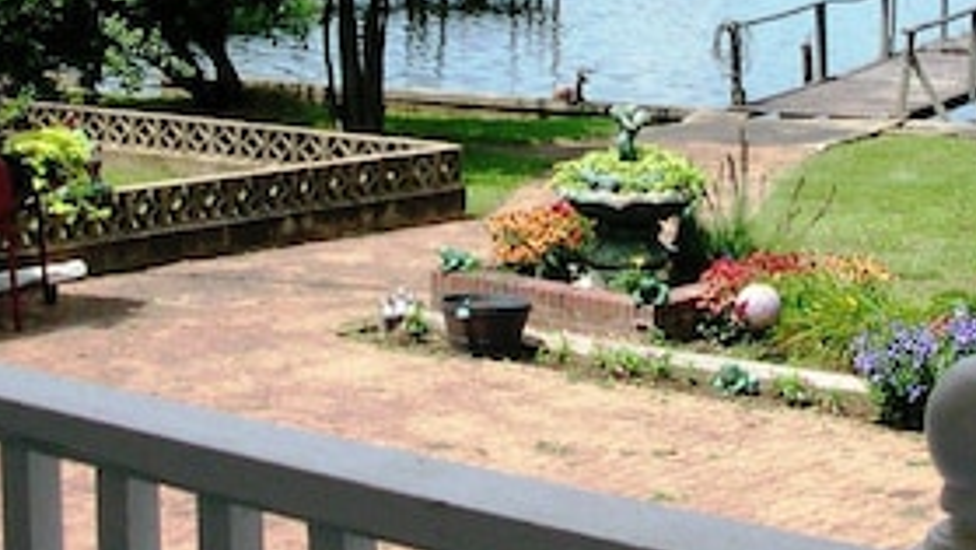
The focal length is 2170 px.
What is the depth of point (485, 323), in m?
9.086
